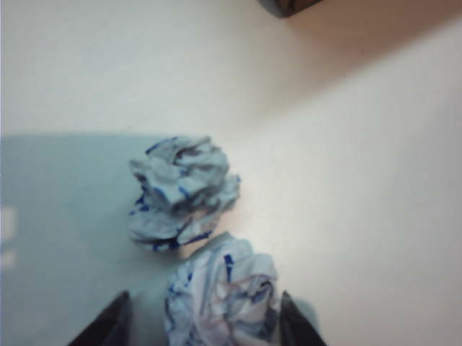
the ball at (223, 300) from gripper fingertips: 0.3 in
